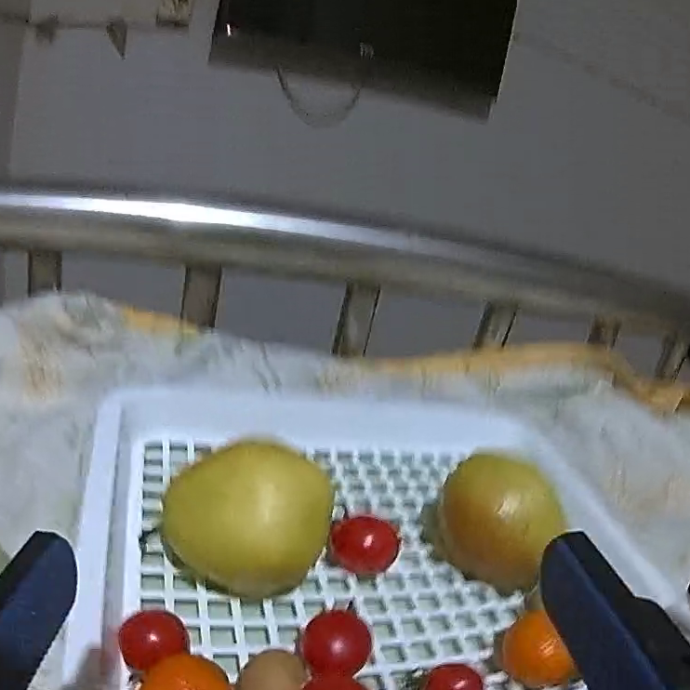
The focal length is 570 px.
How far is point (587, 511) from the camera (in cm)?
34.0
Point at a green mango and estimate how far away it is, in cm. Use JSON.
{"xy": [502, 519], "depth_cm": 27.4}
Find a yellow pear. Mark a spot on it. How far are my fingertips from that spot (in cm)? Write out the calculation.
Where the fingertips would meet: pixel (305, 522), depth ≈ 13.1 cm
Yellow pear: pixel (246, 519), depth ≈ 23.2 cm
Forward = object depth − fingertip depth = 23.2 − 13.1 = 10.1 cm
Right of the fingertips ≈ -2.4 cm
Down from the fingertips ≈ 2.6 cm
Total distance = √(forward² + right² + down²) = √(10.1² + (-2.4)² + 2.6²) = 10.7 cm
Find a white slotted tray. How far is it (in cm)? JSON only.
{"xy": [107, 477], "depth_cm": 27.7}
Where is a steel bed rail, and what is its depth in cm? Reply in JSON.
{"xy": [223, 226], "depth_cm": 43.4}
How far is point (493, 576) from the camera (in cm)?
28.3
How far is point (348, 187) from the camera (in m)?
1.477
